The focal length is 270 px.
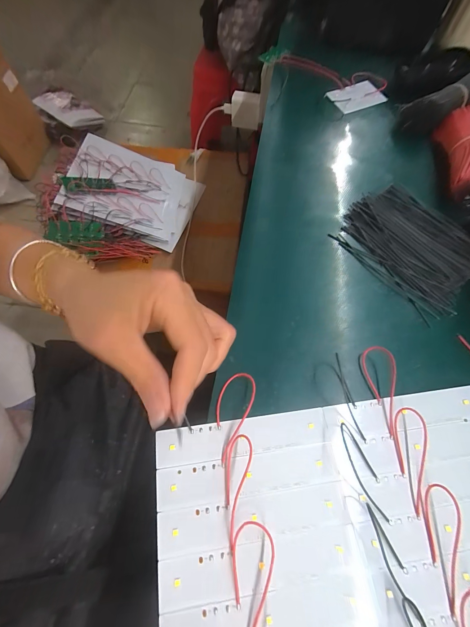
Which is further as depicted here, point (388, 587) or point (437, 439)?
point (437, 439)

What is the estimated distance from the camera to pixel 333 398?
0.200 metres

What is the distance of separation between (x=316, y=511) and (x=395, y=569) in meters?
0.051

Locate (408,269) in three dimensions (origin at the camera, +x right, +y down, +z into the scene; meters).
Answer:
(0.160, -0.040, 0.248)

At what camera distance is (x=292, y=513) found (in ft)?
0.559

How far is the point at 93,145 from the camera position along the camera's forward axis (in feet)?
2.112

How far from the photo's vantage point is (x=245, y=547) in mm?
161

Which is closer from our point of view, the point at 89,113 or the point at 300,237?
the point at 300,237

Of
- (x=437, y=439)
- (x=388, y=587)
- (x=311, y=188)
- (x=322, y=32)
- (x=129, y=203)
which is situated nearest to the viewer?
(x=388, y=587)

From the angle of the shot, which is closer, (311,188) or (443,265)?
(443,265)

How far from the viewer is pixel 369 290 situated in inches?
9.49

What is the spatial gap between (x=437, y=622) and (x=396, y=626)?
0.023 m

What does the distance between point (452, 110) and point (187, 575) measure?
49.9cm

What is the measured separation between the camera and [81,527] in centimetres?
26.0

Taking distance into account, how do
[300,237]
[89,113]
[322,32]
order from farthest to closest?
[89,113] → [322,32] → [300,237]

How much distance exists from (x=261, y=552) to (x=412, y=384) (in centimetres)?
15.5

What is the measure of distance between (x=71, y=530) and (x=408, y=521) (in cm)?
28.8

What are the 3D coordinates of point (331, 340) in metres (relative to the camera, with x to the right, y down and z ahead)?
(0.079, 0.022, 0.219)

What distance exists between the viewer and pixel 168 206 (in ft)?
2.089

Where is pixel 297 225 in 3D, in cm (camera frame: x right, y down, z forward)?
(6.4, -8.9, 27.4)

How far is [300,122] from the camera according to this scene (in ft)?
1.091

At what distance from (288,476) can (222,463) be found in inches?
1.74

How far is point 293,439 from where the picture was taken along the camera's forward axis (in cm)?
18.7
